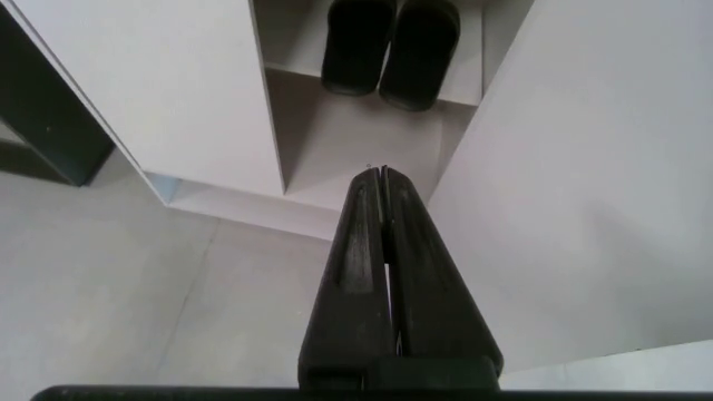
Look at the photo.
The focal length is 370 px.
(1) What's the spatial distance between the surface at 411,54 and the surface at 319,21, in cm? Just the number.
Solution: 15.1
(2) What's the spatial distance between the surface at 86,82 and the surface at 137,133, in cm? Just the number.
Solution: 10.1
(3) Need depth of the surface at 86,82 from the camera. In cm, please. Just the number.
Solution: 53.7
